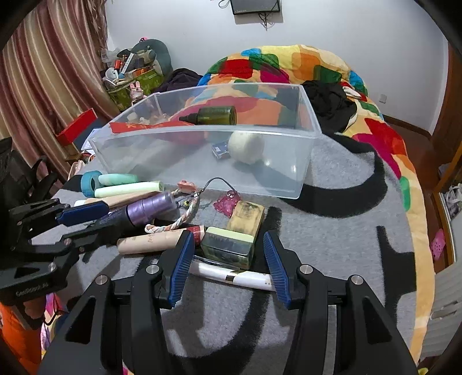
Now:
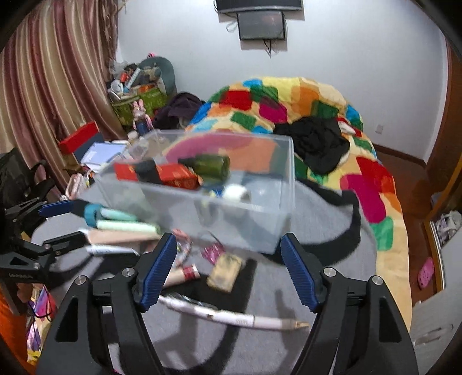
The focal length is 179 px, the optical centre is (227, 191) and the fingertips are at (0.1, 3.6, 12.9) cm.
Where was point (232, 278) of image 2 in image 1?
[254, 228]
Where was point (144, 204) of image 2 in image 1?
[147, 163]
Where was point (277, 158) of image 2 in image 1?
[286, 110]
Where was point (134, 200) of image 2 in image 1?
[136, 162]
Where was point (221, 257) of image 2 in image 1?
[237, 205]
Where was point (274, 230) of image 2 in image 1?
[295, 174]
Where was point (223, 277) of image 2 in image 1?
[241, 228]
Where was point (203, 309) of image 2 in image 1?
[220, 270]
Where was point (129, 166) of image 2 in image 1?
[127, 124]
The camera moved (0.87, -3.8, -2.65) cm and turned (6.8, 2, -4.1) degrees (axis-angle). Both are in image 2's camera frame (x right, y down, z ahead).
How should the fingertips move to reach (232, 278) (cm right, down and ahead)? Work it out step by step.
In image 1: (254, 228)
Lens distortion: too large to triangulate
Depth ≈ 15.8 cm
Right of the camera ≈ 0.5 cm
Down from the camera ≈ 8.4 cm
Offset = (right, down, depth) − fingertips = (0.5, 8.4, 15.8) − (0.1, 3.6, 12.9) = (0.4, 4.8, 2.9) cm
Is that point where the fingertips would close? no
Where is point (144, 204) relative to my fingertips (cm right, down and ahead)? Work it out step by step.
In image 1: (147, 163)
Lens distortion: too large to triangulate
Depth ≈ 20.0 cm
Right of the camera ≈ -10.0 cm
Down from the camera ≈ 1.5 cm
Offset = (right, down, depth) − fingertips = (-10.0, 1.5, 20.0) − (0.1, 3.6, 12.9) = (-10.1, -2.1, 7.1) cm
Is that point where the fingertips would close? no
